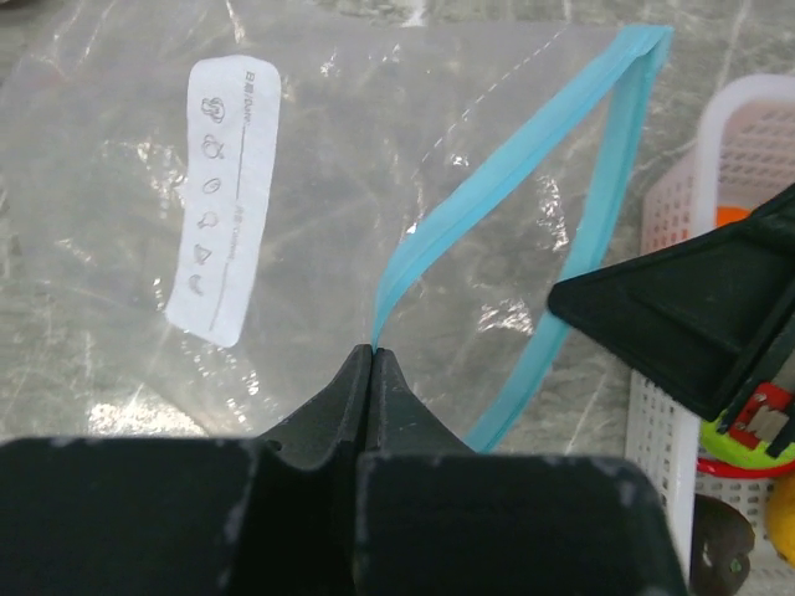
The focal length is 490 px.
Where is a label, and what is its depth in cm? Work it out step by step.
Position in the image: (232, 222)
Endpoints: (183, 196), (267, 205)
Size in the image = sqrt((267 - 183)^2 + (205 - 196)^2) = 84 px
Real size: about 5.4 cm
Distance from the camera = focal length * real size / size in the image = 490 * 5.4 / 84 = 31.5 cm
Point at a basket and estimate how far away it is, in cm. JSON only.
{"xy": [738, 164], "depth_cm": 32.6}
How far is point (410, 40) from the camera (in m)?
0.337
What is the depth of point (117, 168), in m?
0.310
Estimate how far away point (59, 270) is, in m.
0.305
